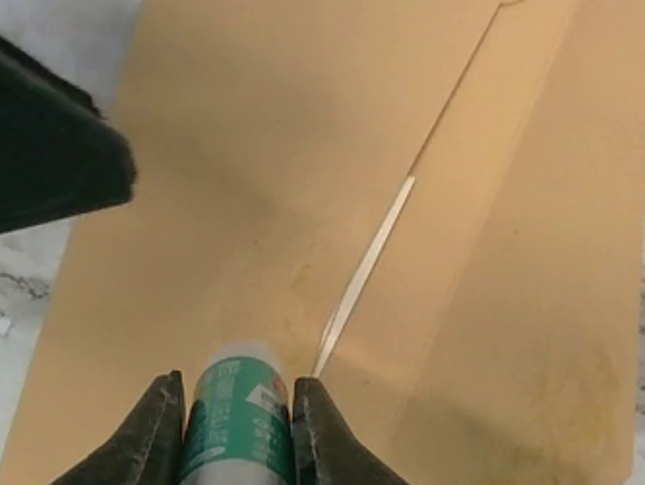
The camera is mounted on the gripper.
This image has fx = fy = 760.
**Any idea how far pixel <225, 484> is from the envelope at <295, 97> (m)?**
It's about 0.131 m.

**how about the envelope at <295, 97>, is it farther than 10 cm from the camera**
yes

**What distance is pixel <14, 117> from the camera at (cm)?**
Around 12.1 cm.

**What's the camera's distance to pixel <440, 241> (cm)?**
20.7 cm, roughly.

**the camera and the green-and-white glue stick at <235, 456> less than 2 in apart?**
no

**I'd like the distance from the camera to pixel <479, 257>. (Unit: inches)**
Close to 8.1 in.

